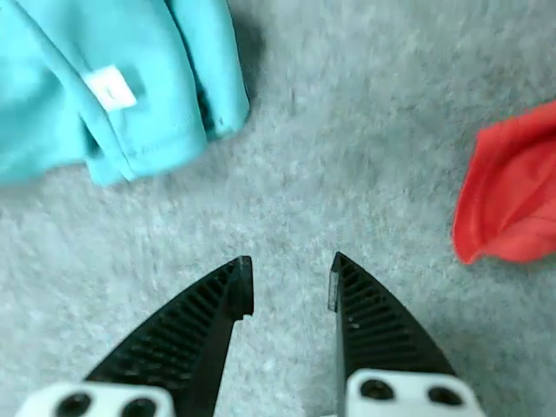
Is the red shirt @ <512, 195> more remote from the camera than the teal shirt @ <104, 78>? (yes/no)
yes
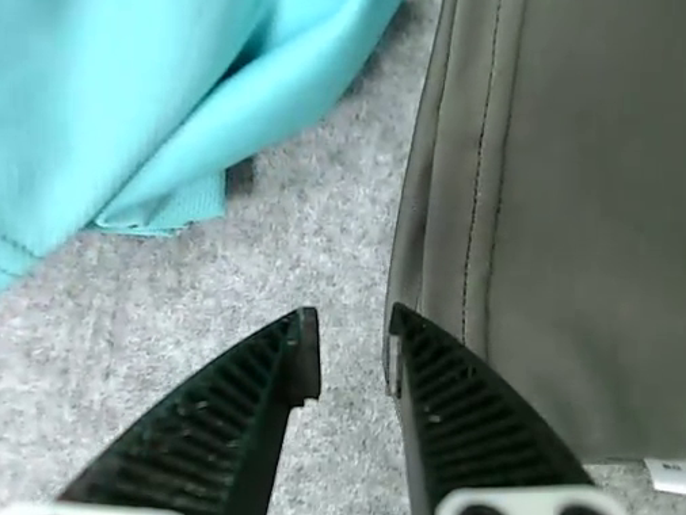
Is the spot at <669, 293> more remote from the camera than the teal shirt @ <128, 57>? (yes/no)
yes
